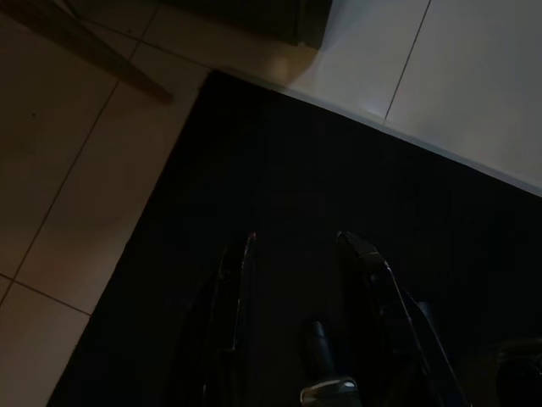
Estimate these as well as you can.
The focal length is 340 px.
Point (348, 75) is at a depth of 0.765 m.
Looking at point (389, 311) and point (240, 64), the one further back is point (240, 64).
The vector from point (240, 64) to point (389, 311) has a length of 0.804 m.
